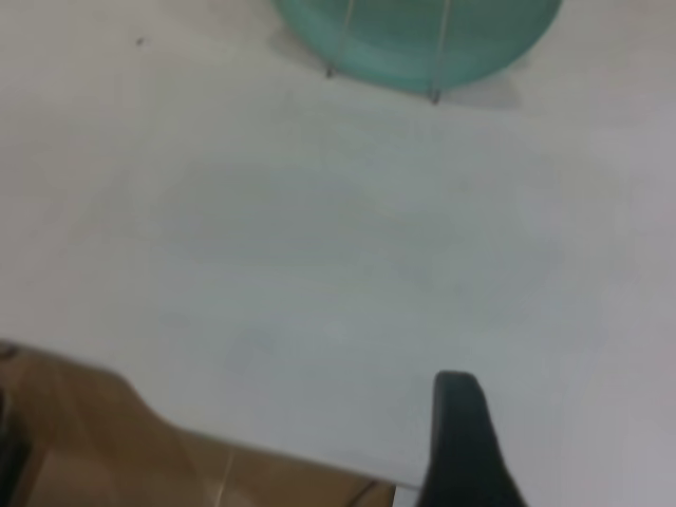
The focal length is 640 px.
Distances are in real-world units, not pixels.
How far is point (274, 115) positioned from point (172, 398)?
0.725 feet

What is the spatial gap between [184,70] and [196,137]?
6.2 centimetres

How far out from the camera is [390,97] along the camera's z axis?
1.642 ft

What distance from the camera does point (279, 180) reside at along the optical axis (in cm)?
46.9

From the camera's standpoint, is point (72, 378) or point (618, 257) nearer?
point (72, 378)

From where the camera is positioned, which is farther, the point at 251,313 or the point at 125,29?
the point at 125,29

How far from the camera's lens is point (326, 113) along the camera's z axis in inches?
19.38

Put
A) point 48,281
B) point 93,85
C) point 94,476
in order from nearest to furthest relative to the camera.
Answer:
point 94,476
point 48,281
point 93,85

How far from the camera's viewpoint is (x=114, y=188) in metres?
0.46

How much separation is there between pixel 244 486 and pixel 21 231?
230 mm

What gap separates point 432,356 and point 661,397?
15.1 cm

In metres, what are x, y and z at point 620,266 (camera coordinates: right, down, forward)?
(0.204, 0.006, 0.458)

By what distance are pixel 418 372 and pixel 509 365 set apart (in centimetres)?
6.1

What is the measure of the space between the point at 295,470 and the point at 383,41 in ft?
1.07

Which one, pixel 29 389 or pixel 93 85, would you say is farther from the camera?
pixel 93 85

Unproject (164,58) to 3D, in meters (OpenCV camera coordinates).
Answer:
(-0.130, -0.156, 0.503)

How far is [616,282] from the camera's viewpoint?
0.45 meters

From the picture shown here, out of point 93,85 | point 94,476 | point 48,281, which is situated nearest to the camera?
point 94,476

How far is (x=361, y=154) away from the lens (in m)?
0.48

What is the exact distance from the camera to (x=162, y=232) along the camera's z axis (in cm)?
44.9

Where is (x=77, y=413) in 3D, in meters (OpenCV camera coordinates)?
(-0.157, 0.096, 0.401)

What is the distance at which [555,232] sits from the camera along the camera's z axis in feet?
1.53

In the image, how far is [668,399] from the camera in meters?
0.42
